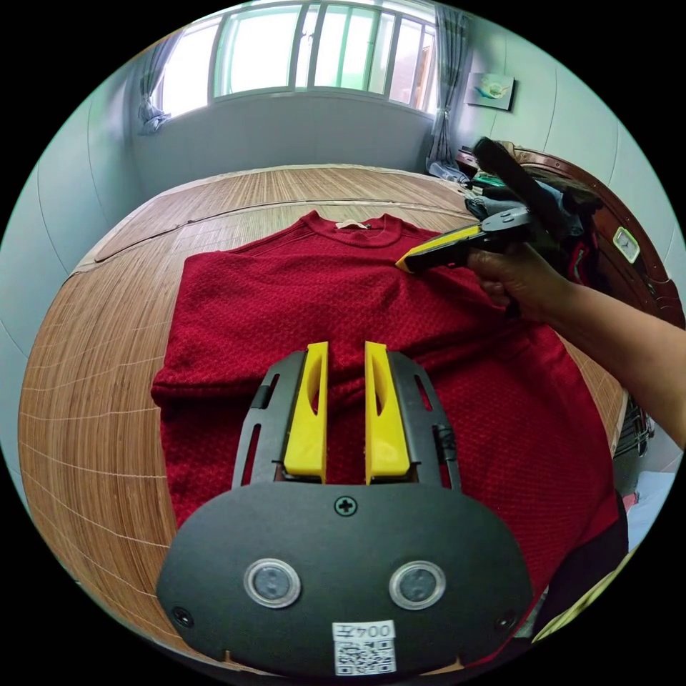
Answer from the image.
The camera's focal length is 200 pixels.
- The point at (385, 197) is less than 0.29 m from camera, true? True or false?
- false
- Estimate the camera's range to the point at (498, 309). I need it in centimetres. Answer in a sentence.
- The estimated depth of the point at (498, 309) from the camera is 22.3 cm.
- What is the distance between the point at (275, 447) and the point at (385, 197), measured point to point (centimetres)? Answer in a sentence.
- The segment joining the point at (275, 447) and the point at (385, 197) has a length of 69.2 cm.
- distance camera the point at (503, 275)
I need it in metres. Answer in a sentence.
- The depth of the point at (503, 275) is 0.154 m.
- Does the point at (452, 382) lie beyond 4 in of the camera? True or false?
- true
